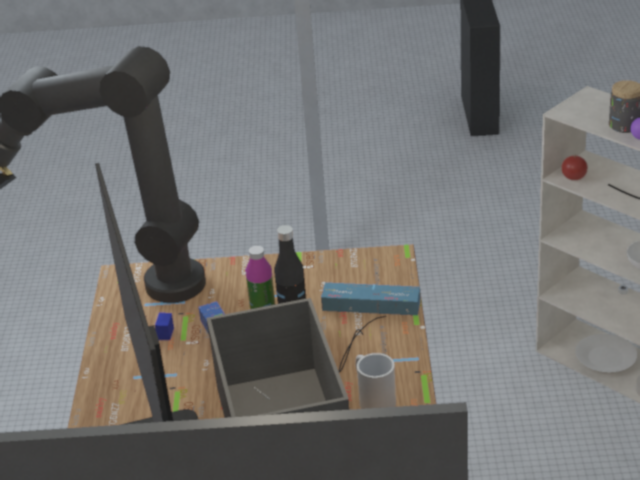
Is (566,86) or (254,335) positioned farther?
(566,86)

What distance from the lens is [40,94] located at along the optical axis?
2623mm

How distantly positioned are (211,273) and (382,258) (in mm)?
375

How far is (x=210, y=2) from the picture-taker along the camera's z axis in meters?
5.87

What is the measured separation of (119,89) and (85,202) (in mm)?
2254

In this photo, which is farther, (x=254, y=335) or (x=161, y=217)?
(x=161, y=217)

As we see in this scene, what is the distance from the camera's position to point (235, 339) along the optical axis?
2.44 meters

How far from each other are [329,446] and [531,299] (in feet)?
7.32

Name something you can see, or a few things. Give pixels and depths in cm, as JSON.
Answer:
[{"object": "mug", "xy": [376, 381], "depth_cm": 235.4}, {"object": "box", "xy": [371, 298], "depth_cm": 264.2}]

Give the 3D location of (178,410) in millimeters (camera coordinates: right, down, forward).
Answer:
(-267, 322, 2437)

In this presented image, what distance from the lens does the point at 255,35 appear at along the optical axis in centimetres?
574.4

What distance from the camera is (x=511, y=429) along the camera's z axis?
3537 millimetres

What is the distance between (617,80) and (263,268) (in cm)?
295.0

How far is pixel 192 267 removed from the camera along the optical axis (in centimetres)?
278.0

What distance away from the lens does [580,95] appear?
3.43 metres

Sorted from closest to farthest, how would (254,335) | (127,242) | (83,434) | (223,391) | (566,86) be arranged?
(83,434)
(223,391)
(254,335)
(127,242)
(566,86)

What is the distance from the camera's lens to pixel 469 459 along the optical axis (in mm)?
3452

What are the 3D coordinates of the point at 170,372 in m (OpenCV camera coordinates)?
(-0.295, 0.262, 2.547)
